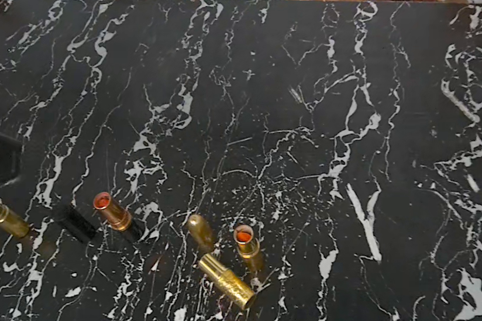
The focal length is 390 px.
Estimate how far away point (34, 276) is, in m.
0.39
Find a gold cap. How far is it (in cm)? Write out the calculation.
Pixel: (231, 285)
Edges: (200, 259), (250, 301)
Apparent size = √((250 - 200)² + (301 - 259)²) = 65 px
True size ≈ 6.0 cm
Depth = focal length × true size / apparent size = 390 × 6.0 / 65 = 36.0 cm
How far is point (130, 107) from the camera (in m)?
0.48
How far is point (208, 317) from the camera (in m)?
0.35
